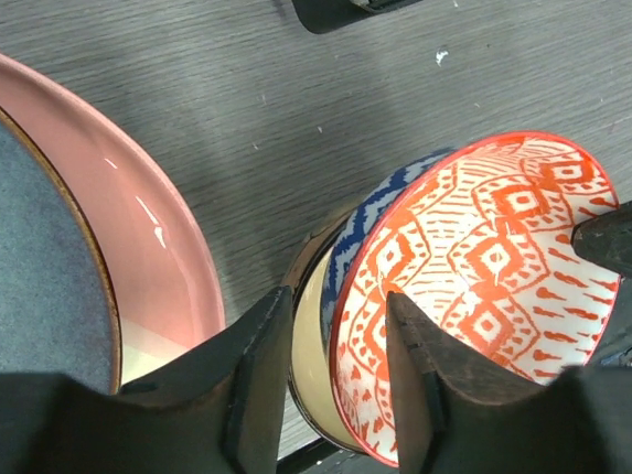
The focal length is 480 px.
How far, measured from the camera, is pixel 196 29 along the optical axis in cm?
21.5

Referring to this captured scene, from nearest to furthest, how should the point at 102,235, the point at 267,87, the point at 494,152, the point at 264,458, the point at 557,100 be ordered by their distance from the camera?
1. the point at 264,458
2. the point at 494,152
3. the point at 102,235
4. the point at 267,87
5. the point at 557,100

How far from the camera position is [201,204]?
0.760 ft

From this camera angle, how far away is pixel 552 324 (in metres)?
0.185

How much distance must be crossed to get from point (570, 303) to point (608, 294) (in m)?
0.014

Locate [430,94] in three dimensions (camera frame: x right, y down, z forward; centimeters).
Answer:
(6.4, -8.0, 26.3)

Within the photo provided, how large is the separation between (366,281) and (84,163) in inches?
4.14

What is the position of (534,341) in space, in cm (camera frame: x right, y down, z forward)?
(8.9, 4.3, 18.9)

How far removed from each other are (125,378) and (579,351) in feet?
0.578

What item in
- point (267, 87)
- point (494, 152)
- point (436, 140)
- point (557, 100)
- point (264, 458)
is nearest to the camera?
point (264, 458)

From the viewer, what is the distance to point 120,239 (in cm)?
17.3

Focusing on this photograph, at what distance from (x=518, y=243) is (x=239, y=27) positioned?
0.156m

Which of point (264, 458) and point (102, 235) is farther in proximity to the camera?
point (102, 235)

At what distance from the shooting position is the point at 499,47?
0.893ft

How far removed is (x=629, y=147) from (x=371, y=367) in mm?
281

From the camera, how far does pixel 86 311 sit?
15.3 cm

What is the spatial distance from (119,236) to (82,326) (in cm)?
3.4

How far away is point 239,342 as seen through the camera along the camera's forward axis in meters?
0.098

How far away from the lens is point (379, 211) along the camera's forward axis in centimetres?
12.4

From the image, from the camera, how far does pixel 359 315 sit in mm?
175

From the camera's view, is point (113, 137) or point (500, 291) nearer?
point (113, 137)

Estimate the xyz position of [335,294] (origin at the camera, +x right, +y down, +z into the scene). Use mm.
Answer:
(5, 15, 127)

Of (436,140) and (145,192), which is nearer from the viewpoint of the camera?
(145,192)
